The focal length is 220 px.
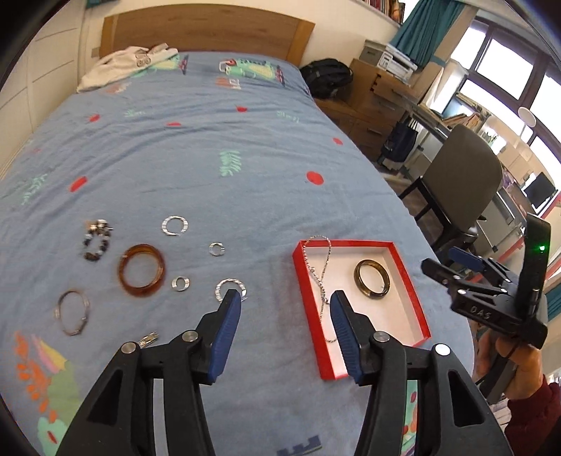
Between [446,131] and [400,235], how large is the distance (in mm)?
1023

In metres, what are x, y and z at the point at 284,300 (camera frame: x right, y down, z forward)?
(0.000, 0.086, 0.297)

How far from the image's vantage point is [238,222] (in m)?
0.355

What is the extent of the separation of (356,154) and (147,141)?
66.4 cm

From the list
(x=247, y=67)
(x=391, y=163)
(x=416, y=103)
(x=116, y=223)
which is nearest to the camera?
(x=116, y=223)

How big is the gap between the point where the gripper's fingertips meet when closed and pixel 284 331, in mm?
165

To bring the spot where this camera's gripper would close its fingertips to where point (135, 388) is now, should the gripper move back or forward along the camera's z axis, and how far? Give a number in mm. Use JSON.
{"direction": "back", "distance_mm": 87}

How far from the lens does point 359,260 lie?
38.8 cm

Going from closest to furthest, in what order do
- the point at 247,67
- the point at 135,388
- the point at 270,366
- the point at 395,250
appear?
1. the point at 135,388
2. the point at 270,366
3. the point at 395,250
4. the point at 247,67

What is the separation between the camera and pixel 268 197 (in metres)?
0.415

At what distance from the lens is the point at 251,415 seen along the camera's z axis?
0.195 metres

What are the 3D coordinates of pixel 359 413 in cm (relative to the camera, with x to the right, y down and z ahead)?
(10.8, 25.2, 22.4)

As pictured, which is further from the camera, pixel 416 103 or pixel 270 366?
pixel 416 103

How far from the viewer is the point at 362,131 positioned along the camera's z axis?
1561 mm

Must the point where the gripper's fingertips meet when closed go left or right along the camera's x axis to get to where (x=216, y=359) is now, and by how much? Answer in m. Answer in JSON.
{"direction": "left", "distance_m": 0.025}

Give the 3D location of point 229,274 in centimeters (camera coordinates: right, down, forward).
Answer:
(-7.8, 4.9, 29.5)

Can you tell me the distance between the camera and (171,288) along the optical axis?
0.258 meters

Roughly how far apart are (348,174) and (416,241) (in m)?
0.263

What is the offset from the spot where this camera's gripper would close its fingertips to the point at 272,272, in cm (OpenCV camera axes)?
(-1.9, 1.4, 18.6)

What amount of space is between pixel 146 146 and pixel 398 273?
0.617m

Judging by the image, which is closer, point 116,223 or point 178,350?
point 178,350

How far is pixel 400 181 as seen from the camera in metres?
1.764

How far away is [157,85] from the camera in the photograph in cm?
64.1

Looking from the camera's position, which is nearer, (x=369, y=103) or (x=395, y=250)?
(x=395, y=250)

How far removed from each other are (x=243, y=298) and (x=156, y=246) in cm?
15.3

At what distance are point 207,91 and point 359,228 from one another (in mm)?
776

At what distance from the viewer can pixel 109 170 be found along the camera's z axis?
32.8cm
